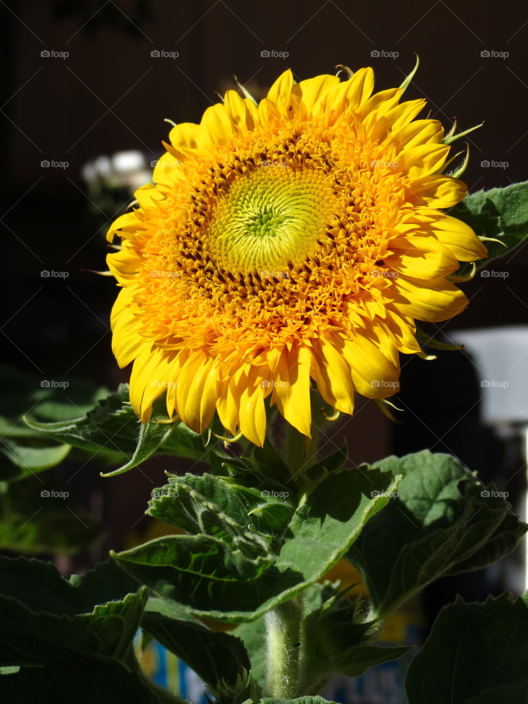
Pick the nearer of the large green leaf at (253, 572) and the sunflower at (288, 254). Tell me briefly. The large green leaf.
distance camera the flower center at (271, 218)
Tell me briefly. 16.4 in or so.
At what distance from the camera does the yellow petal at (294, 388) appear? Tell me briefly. Maybe 14.4 in.
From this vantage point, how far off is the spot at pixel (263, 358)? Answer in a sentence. Its depth is about 14.7 in.
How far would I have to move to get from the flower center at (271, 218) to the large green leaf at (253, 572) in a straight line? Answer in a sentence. I get 5.4 in.
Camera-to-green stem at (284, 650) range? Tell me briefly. Maybe 15.7 in.
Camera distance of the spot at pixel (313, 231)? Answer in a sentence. The spot at pixel (313, 231) sits about 15.7 in away.
